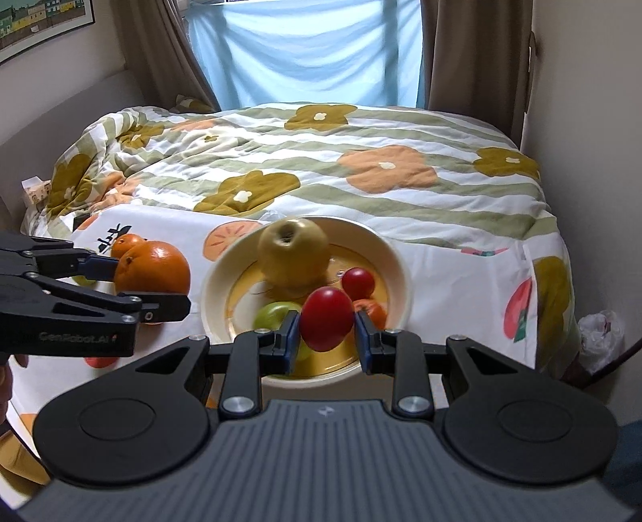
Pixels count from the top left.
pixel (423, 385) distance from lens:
6.4 centimetres
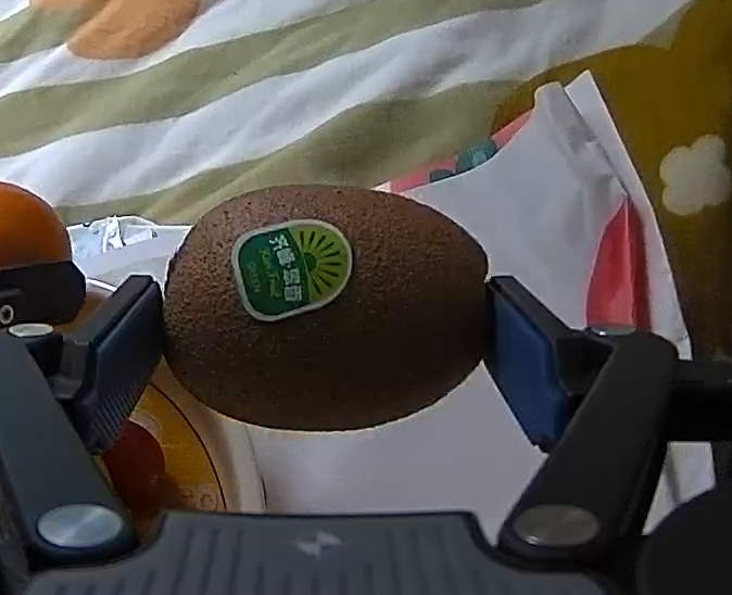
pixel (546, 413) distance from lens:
10.7 centimetres
